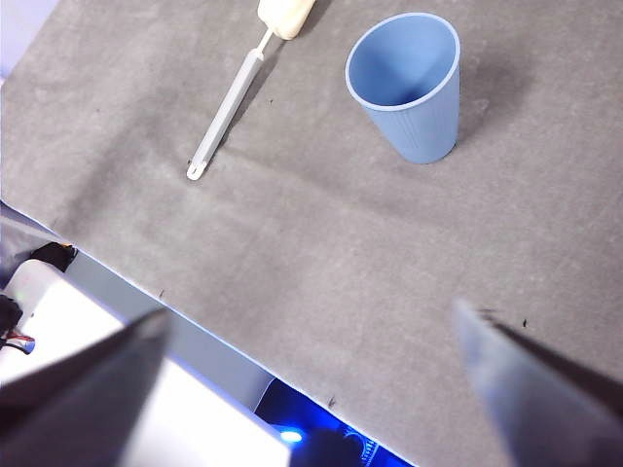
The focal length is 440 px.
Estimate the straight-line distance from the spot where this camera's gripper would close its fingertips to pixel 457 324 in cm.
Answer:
24.3

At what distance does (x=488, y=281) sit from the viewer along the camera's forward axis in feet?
1.140

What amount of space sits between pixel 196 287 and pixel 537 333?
31.5 cm

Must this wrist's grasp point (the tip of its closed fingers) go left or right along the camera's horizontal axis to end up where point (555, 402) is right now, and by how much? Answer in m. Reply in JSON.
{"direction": "right", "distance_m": 0.043}

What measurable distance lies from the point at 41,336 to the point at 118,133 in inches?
10.45

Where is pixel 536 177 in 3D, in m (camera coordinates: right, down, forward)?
(0.177, -0.044, 0.359)

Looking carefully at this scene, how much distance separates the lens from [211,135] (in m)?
0.505

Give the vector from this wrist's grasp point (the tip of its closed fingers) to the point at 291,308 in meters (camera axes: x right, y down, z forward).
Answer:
(-0.025, 0.045, 0.271)

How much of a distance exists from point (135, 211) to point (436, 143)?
0.354m

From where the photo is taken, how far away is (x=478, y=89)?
40.5 centimetres

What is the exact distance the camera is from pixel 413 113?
0.312 meters

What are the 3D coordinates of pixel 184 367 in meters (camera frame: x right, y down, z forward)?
(-0.132, 0.132, 0.430)

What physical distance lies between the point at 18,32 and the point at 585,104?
90.0cm

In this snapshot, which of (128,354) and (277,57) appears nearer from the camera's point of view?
(128,354)

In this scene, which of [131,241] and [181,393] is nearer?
[181,393]

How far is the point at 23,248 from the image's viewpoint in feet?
4.796

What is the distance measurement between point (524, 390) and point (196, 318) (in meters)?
0.392

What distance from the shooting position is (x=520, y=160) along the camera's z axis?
369 mm

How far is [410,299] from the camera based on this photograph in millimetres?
366

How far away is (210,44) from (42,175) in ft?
0.975

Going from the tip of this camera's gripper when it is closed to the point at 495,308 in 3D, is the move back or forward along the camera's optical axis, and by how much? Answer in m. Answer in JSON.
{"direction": "forward", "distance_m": 0.205}

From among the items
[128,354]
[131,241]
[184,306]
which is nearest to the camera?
[128,354]

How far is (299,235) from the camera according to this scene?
0.426 meters

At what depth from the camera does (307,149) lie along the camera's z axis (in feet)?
1.496

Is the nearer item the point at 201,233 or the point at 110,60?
the point at 201,233

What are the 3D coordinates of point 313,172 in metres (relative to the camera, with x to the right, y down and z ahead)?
(-0.005, -0.060, 0.443)

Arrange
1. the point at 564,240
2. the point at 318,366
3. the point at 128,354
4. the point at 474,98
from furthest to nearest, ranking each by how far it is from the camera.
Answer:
1. the point at 474,98
2. the point at 318,366
3. the point at 564,240
4. the point at 128,354
